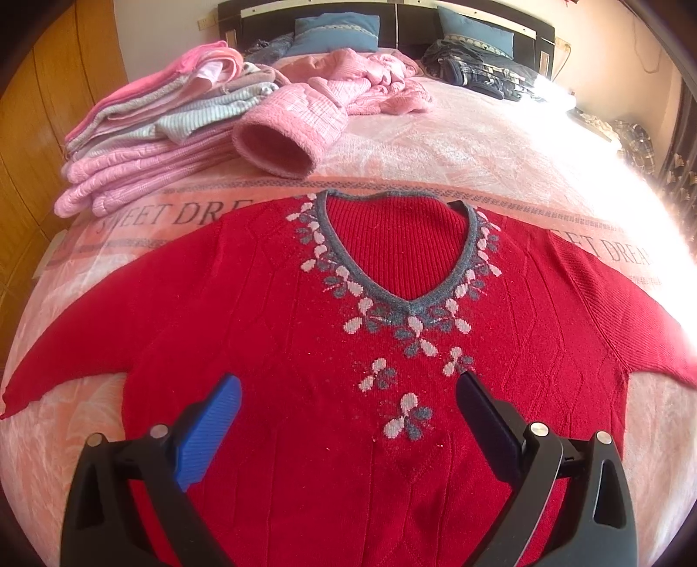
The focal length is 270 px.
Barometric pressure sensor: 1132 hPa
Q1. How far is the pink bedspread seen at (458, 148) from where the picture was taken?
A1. 36.5 cm.

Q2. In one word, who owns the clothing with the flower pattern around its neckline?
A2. Unknown

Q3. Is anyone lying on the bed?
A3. No, nobody is.

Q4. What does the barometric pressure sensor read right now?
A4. The barometric pressure sensor reads 1132 hPa.

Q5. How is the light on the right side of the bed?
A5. Very bright and overexposed

